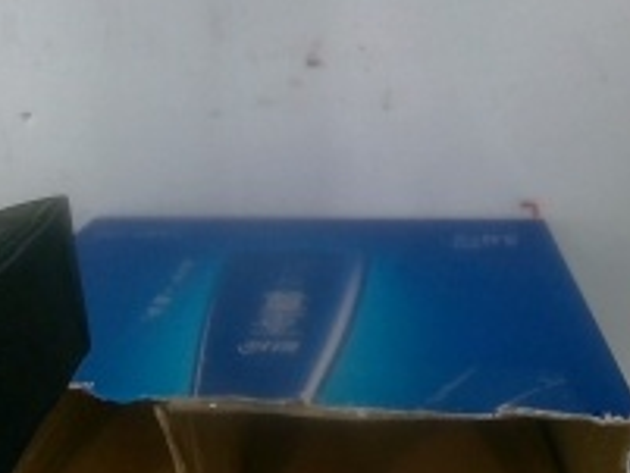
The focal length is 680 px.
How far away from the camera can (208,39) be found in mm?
333

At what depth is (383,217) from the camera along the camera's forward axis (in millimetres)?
363

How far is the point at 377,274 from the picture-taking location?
0.983ft

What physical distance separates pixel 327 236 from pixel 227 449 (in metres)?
0.11

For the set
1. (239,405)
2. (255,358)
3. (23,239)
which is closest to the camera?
(23,239)

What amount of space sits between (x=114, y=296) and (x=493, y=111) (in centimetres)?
19.9

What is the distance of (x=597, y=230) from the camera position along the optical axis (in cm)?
35.5

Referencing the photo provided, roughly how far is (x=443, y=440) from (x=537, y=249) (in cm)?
10.4

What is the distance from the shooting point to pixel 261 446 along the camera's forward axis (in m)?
0.34

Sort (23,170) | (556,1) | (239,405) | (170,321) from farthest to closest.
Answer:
1. (23,170)
2. (556,1)
3. (170,321)
4. (239,405)

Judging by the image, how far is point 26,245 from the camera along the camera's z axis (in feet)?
0.27

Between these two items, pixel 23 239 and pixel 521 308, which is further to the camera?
pixel 521 308

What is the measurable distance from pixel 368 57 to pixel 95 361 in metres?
0.19

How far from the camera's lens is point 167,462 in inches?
13.21

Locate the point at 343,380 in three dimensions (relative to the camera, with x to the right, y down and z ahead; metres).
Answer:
(0.010, 0.048, 0.229)

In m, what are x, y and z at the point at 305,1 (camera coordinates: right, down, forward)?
(-0.004, -0.113, 0.321)

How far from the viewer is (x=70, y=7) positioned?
33.3 centimetres

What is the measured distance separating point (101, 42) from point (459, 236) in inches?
8.01

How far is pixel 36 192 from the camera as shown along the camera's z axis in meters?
0.38

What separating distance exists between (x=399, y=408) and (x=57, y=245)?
5.87 inches

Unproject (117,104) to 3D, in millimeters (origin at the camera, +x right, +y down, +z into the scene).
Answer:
(-101, -68, 351)

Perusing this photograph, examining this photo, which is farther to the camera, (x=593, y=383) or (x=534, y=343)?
(x=534, y=343)

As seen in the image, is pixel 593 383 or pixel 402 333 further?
pixel 402 333
